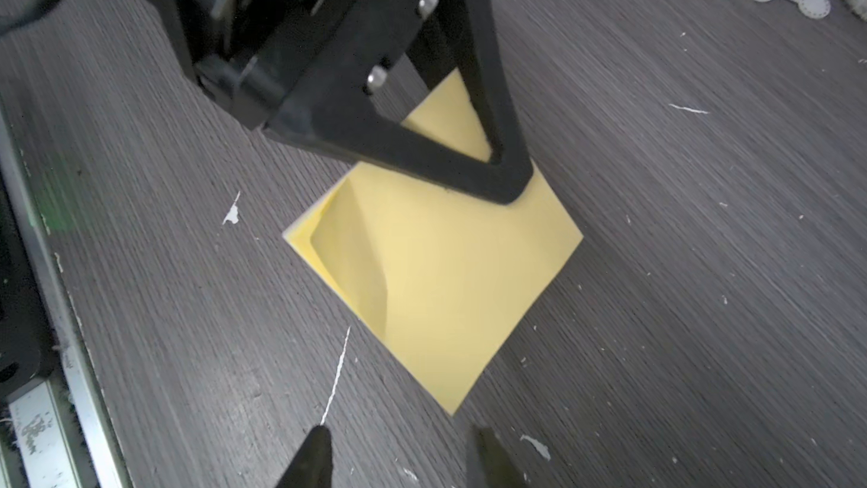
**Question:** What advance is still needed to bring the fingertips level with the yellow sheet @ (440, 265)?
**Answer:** Approx. 4.0 centimetres

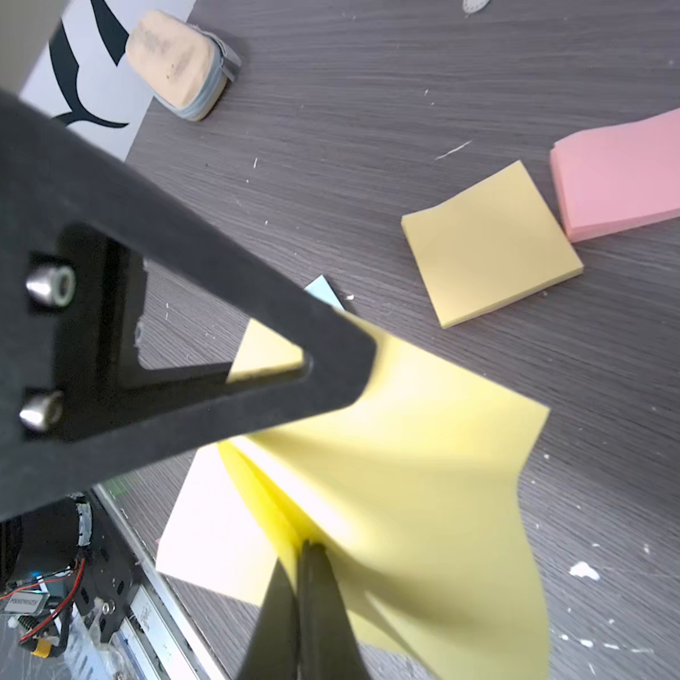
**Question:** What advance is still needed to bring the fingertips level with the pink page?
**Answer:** Approx. 14.2 centimetres

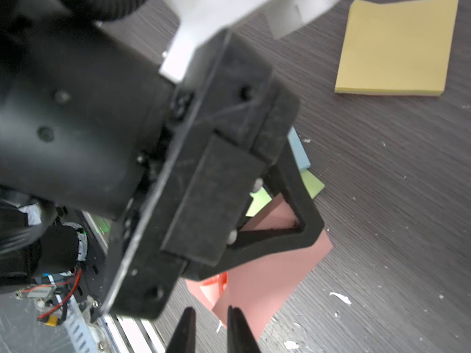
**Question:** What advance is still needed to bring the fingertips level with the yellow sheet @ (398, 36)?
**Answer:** Approx. 16.0 centimetres

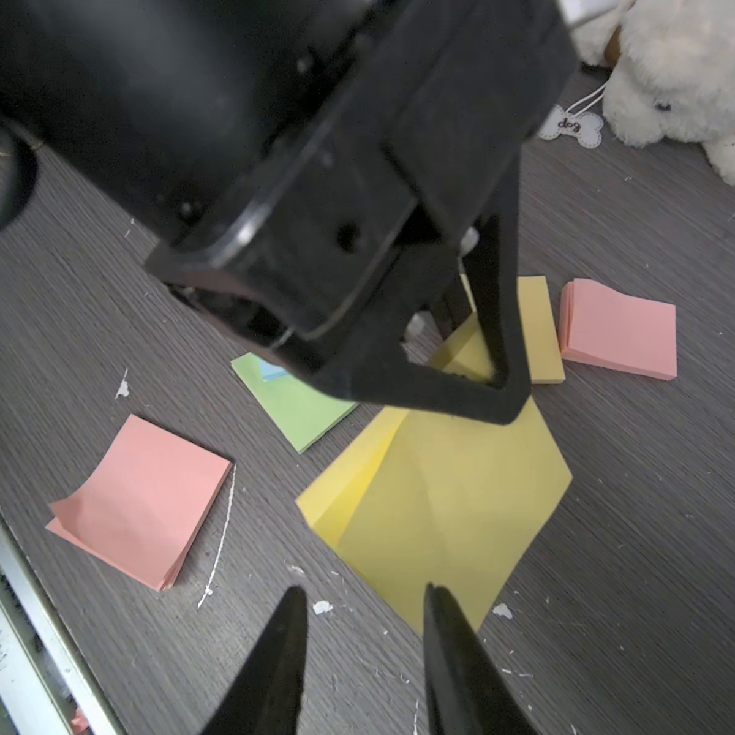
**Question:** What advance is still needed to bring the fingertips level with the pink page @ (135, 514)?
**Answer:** Approx. 12.4 centimetres

